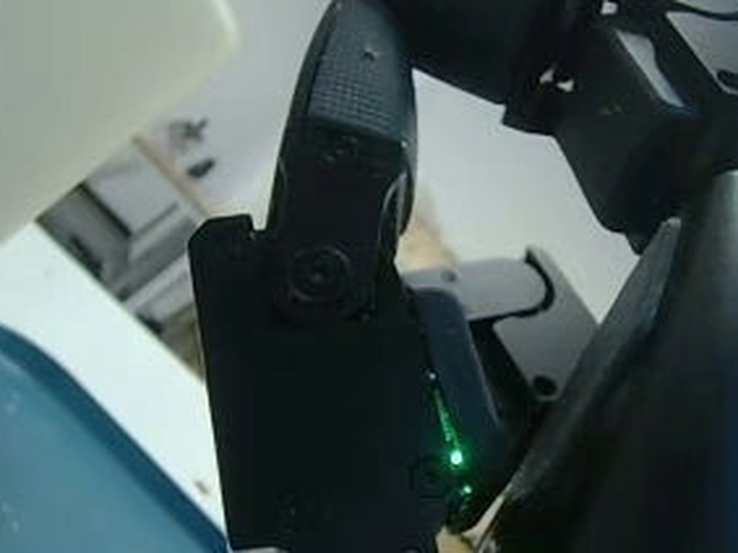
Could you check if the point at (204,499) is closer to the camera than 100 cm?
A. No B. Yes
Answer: B
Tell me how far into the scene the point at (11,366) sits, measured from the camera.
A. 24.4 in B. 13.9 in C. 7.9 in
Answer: B
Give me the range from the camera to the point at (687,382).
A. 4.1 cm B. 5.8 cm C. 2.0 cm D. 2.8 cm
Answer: B
